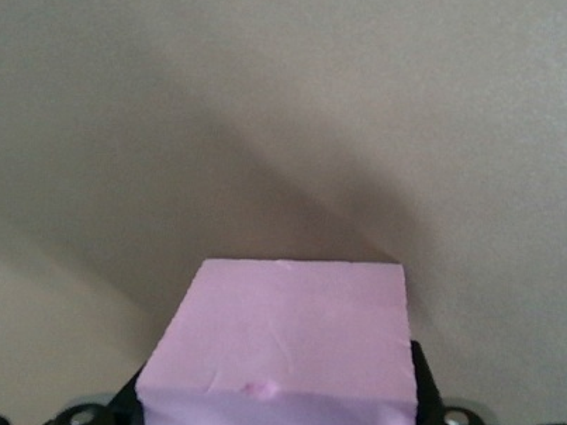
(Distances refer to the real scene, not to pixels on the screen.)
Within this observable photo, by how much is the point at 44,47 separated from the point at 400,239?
117 mm

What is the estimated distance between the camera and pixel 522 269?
156mm

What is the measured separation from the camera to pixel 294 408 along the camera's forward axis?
0.369 ft

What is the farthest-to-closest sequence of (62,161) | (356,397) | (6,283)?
(6,283) → (62,161) → (356,397)

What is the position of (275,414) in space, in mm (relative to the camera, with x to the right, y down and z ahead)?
(-1, 41, 114)

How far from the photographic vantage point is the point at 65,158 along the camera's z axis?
0.17 meters

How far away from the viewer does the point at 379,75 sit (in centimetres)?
14.3

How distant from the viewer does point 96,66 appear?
6.21 inches

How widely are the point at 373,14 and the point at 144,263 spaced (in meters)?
0.10

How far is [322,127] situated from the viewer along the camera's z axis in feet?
0.50

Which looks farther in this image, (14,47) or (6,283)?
(6,283)

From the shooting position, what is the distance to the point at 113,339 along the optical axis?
193mm

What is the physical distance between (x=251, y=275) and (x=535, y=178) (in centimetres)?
8.4

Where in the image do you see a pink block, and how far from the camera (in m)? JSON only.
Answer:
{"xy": [286, 376], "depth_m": 0.116}

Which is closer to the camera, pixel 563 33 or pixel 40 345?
pixel 563 33

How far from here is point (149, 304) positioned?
18.5 centimetres

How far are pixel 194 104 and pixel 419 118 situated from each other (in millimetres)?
64

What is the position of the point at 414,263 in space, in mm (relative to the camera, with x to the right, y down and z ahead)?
(39, 15, 161)
